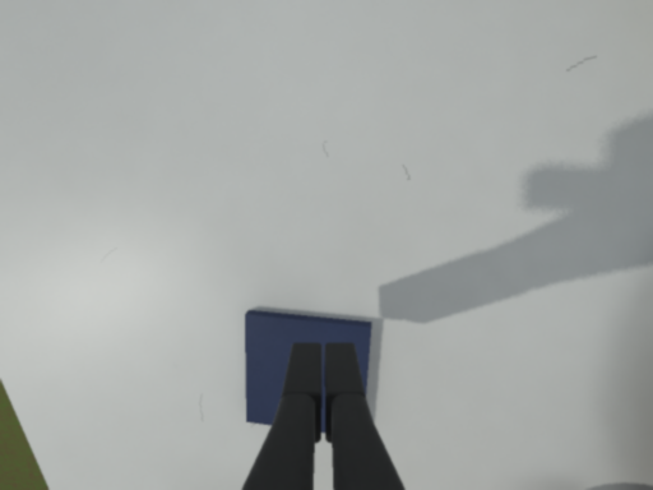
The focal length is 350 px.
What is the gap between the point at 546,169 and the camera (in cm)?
11.3

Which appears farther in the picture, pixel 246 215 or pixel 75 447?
pixel 75 447

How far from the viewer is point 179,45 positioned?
12.0 cm

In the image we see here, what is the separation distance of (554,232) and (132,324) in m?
0.167

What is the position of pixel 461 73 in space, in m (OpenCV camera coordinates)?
(0.043, -0.054, 0.110)

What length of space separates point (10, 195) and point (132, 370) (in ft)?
0.289

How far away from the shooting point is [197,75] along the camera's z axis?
4.79 inches

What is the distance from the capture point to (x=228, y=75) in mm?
120

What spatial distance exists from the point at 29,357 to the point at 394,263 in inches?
6.75

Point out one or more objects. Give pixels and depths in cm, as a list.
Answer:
- tile [274,350]: 13.7 cm

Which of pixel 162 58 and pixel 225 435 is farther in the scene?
pixel 225 435

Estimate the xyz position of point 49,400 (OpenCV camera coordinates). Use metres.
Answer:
(-0.131, 0.073, 0.165)

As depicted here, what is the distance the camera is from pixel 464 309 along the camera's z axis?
12.7 cm

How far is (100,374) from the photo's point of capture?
0.157 metres

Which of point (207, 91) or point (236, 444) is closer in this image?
point (207, 91)

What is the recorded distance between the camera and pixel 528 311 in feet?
0.408

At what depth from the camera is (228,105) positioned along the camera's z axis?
0.402 ft
